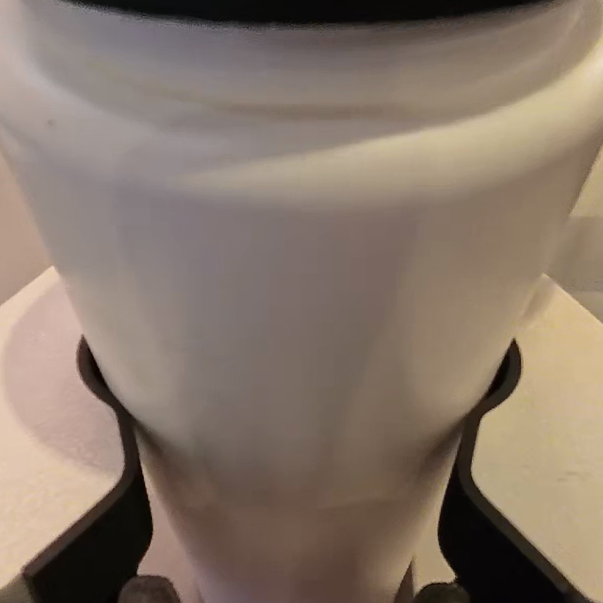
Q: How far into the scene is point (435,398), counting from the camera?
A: 75 millimeters
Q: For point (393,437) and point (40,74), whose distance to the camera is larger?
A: Point (393,437)
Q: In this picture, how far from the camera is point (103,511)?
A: 68 millimeters
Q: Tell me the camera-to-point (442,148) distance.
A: 47 millimeters
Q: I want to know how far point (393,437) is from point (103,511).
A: 38 millimeters
